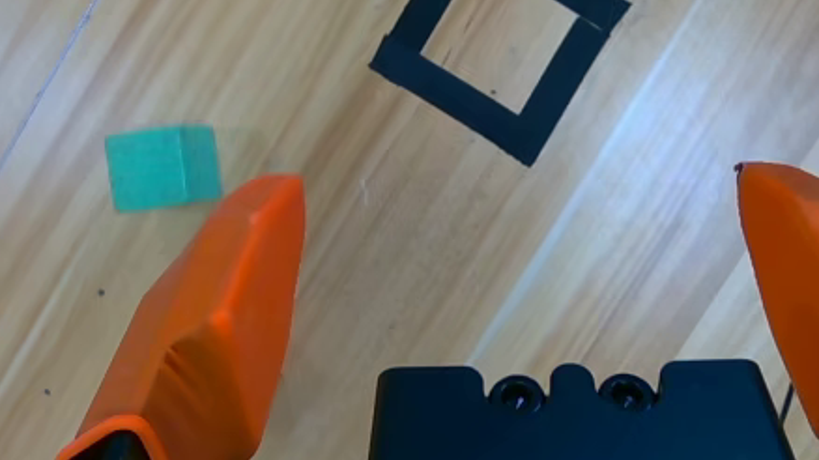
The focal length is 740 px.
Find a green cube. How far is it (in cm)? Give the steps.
Position in the image: (161, 167)
Opposite edges: (109, 175), (218, 159)
Size in pixels = √((218 − 109)² + (175 − 159)²) = 110 px
Actual size ≈ 5.5 cm
Depth = focal length × actual size / size in pixels = 740 × 5.5 / 110 = 37.0 cm
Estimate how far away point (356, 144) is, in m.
0.40
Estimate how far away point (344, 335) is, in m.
0.40
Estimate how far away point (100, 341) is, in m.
0.41
